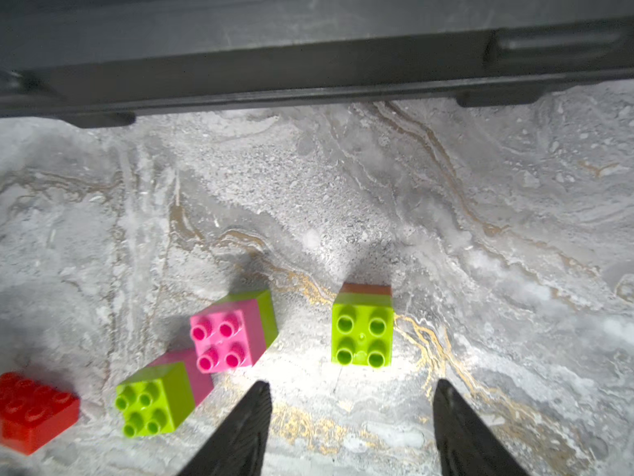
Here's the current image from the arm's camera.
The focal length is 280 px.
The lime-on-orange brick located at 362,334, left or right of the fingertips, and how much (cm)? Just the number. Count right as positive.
0.4
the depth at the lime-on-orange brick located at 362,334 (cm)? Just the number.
14.1
